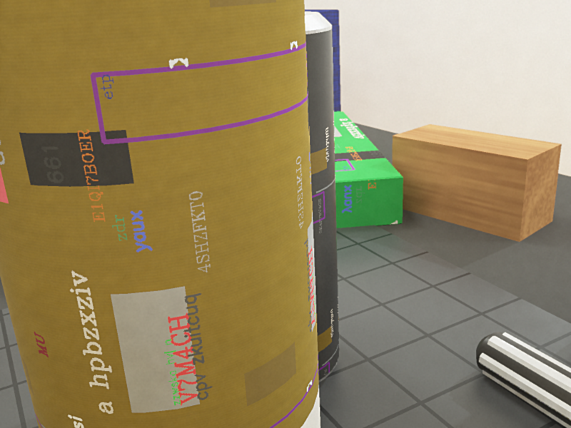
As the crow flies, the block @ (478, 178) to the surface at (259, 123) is 10.3 in.
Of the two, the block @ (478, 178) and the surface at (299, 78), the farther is the block @ (478, 178).
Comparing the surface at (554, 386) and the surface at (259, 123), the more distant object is the surface at (554, 386).
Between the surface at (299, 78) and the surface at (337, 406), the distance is 5.3 in.
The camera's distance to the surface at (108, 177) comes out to 4.1 in.
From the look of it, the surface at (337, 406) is 8.4 in from the camera.
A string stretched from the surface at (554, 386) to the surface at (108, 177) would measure 6.5 in.
